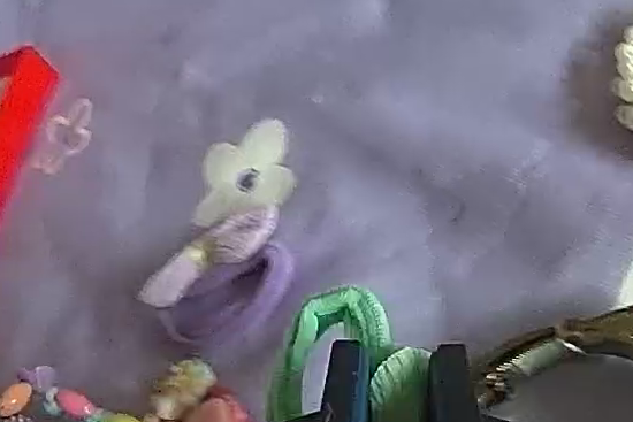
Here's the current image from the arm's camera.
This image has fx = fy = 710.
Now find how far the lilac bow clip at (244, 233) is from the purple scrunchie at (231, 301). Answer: 2.0 centimetres
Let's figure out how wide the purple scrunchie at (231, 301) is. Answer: 2.3 centimetres
